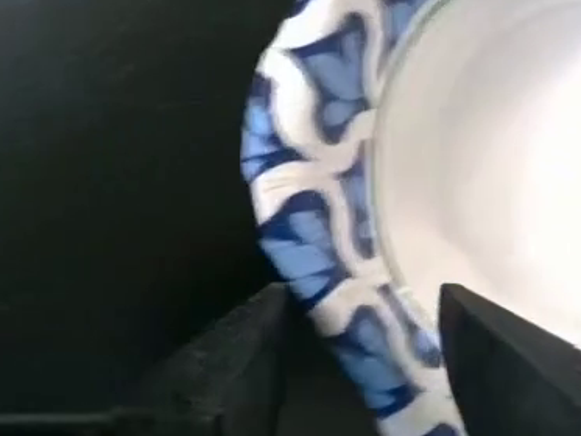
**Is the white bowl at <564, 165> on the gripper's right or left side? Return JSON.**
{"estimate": "right"}

